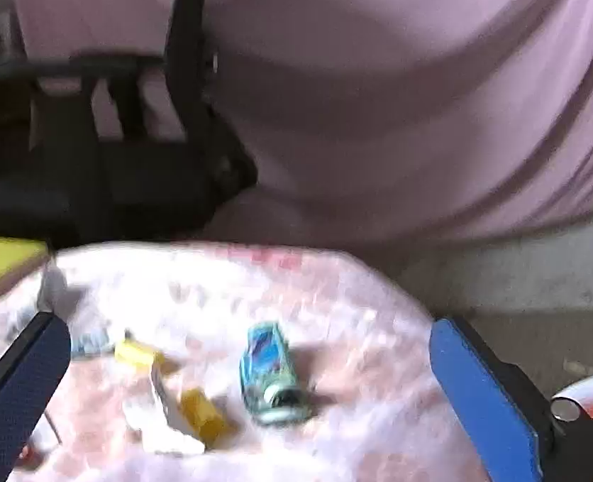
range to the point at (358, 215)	1055 mm.
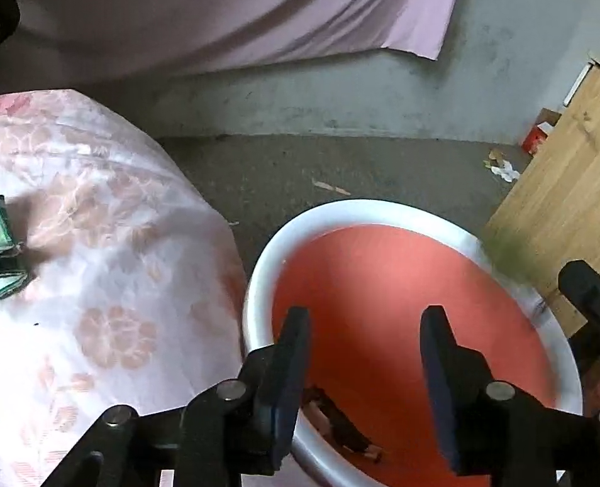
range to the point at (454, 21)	1184 mm.
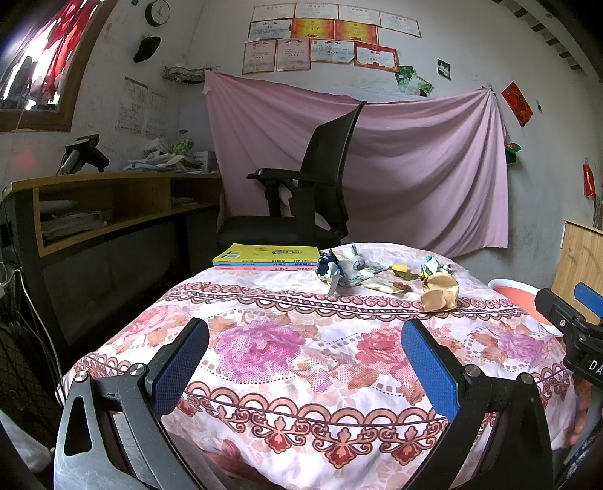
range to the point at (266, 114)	1050 mm.
